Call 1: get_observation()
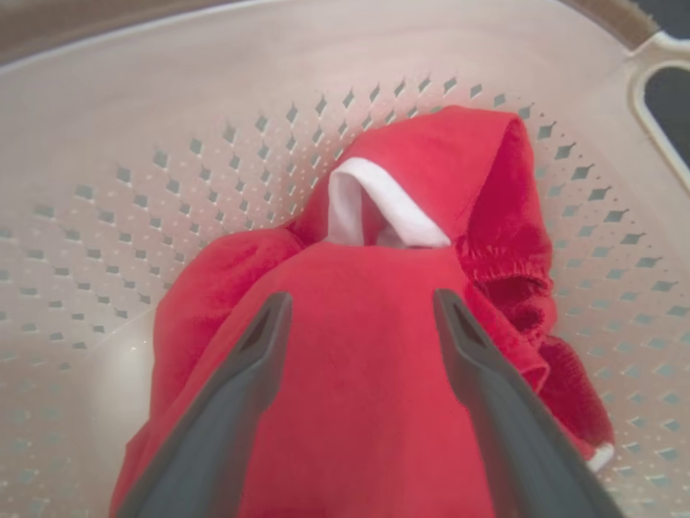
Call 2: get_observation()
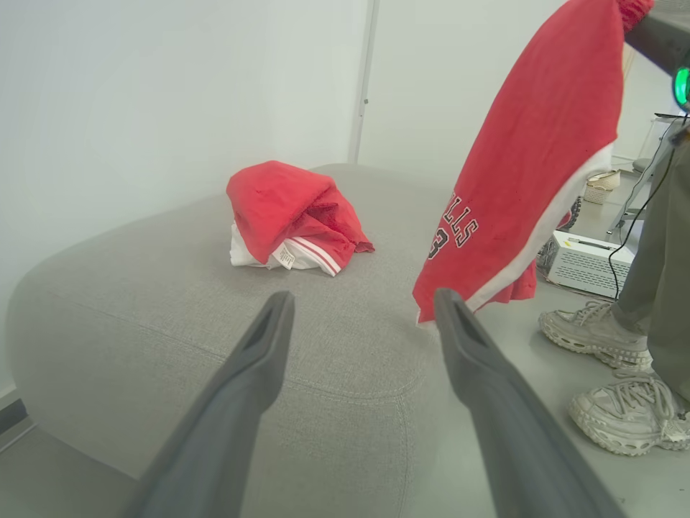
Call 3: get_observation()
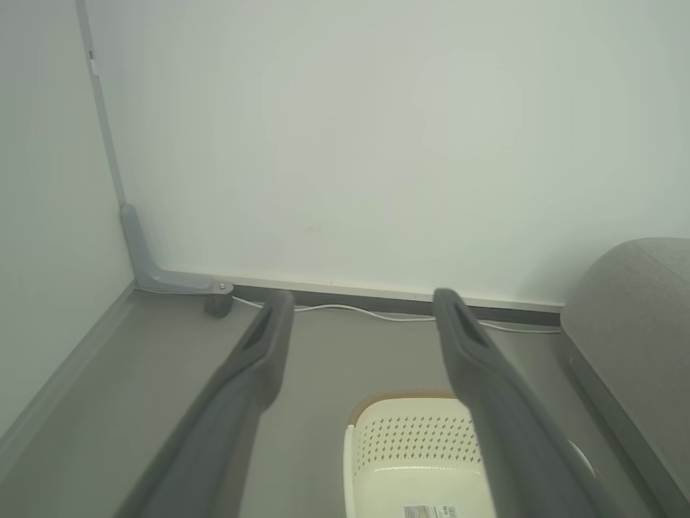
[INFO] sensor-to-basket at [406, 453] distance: 54 centimetres.
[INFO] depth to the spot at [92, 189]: 65 centimetres.
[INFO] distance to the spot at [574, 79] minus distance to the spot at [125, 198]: -15 centimetres.
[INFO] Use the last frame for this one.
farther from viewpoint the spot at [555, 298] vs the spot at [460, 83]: The spot at [555, 298].
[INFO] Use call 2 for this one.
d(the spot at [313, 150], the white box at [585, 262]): 115 centimetres.
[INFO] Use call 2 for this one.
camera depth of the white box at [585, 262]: 124 centimetres.
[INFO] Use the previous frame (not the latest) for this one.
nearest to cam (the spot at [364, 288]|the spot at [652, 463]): The spot at [364, 288].
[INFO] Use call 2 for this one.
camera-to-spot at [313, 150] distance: 148 centimetres.
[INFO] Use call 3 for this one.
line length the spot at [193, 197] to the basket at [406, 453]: 65 centimetres.
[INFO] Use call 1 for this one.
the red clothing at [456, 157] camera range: 16 centimetres.
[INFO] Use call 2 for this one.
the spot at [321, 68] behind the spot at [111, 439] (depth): 92 centimetres.
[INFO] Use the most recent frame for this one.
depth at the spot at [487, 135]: 67 centimetres.
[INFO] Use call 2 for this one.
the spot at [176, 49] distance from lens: 74 centimetres.
